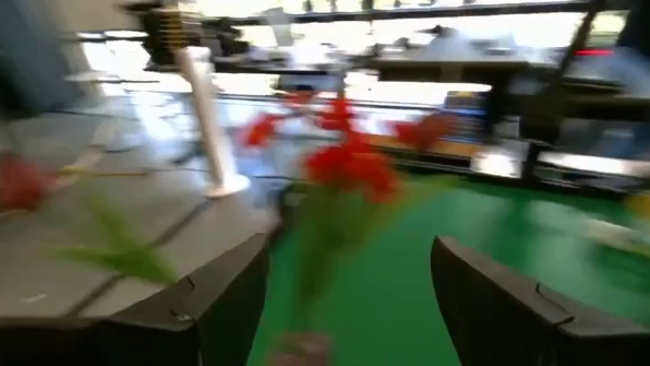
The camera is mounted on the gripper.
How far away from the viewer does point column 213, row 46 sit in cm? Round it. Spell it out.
two hundred thirty centimetres

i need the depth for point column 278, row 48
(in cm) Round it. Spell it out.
two hundred thirty-nine centimetres

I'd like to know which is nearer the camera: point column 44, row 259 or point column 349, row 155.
point column 349, row 155

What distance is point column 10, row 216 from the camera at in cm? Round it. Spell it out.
two hundred forty centimetres

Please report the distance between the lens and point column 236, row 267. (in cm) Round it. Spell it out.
eight centimetres

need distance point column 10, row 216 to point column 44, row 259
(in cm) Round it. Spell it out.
seventy-four centimetres

